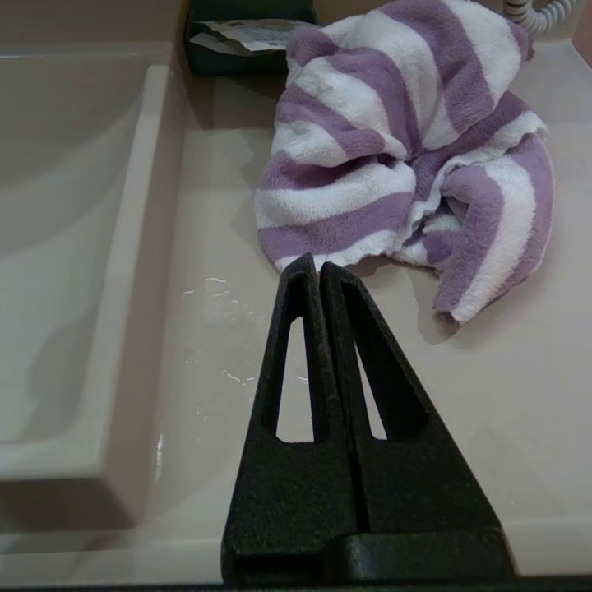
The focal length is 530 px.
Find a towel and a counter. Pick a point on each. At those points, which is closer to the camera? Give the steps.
Towel: at (404, 155), depth ≈ 31.7 cm
Counter: at (577, 395), depth ≈ 26.5 cm
Depths: 26.5 < 31.7
Closer to the camera: counter
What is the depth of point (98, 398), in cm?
21.3
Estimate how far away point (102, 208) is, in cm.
37.3
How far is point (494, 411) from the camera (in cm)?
26.3
